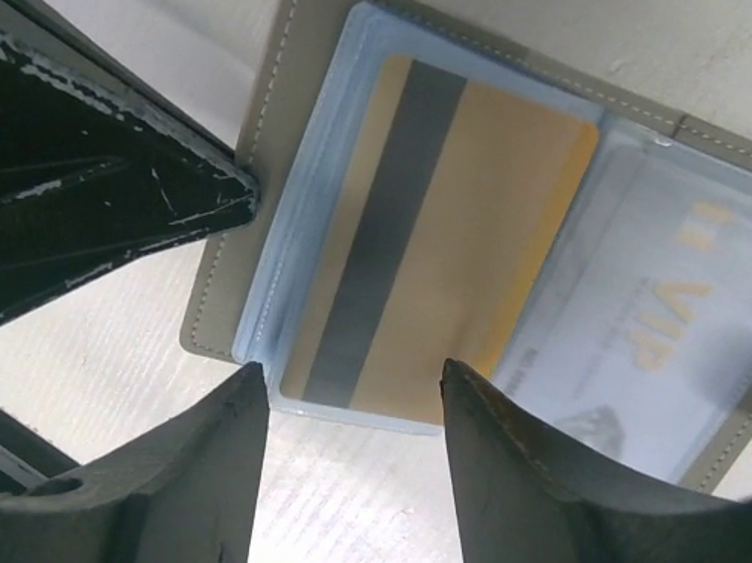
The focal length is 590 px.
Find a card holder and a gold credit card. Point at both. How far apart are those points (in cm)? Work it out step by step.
Card holder: at (336, 367), depth ≈ 15.9 cm
Gold credit card: at (465, 175), depth ≈ 13.8 cm
Offset in the image plane ≈ 5.6 cm
Depth offset = 15.9 - 13.8 = 2.1 cm
Straight-line distance = √(offset in the image plane² + depth offset²) = √(5.6² + 2.1²) = 6.0 cm
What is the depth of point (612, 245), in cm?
15.9
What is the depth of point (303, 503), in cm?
20.7
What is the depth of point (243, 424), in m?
0.12
